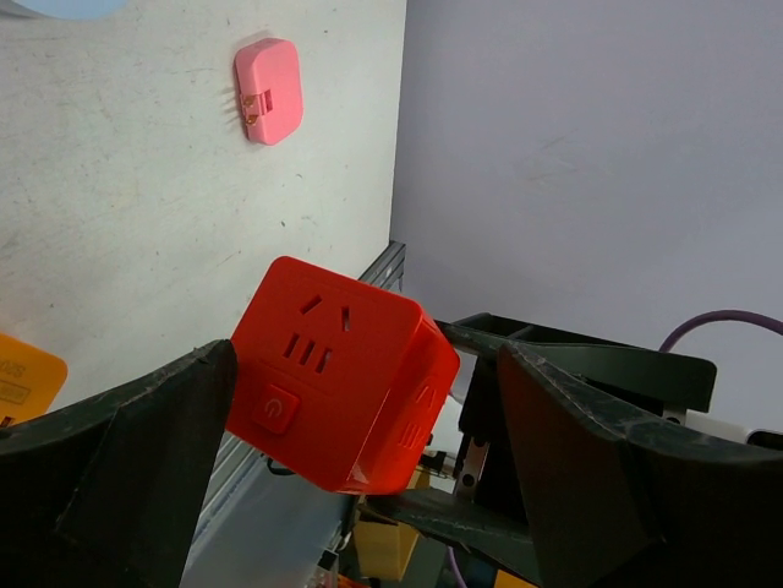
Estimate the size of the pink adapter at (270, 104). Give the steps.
True size ~ 6.9 cm
Opposite edges: (264, 40), (274, 144)
Apparent size = sqrt((274 - 264)**2 + (144 - 40)**2) = 104 px
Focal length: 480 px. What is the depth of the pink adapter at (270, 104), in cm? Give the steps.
Depth = focal length * true size / apparent size = 480 * 6.9 / 104 = 31.8 cm
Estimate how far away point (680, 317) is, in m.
0.671
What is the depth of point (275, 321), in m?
0.151
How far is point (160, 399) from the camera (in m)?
0.101
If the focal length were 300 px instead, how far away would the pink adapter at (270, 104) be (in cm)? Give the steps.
Depth = focal length * true size / apparent size = 300 * 6.9 / 104 = 19.9 cm
